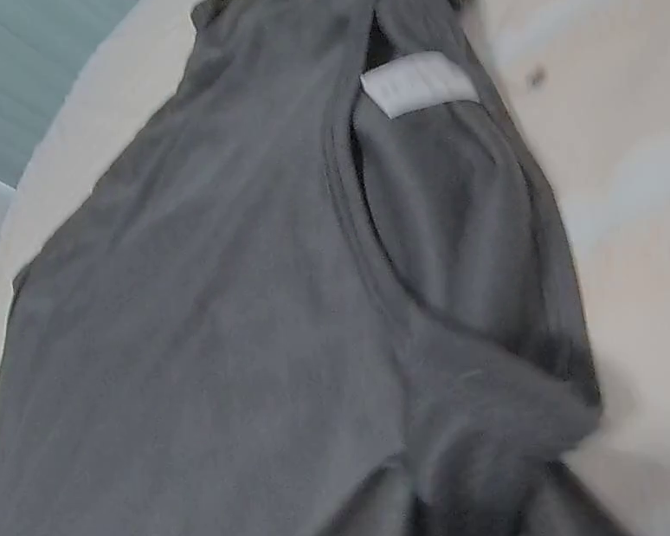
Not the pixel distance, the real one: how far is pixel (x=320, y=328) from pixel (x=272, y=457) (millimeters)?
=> roughly 45 millimeters
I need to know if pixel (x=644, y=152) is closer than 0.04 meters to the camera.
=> no
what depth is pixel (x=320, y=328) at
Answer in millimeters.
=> roughly 157 millimeters
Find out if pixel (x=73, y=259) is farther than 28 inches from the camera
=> no
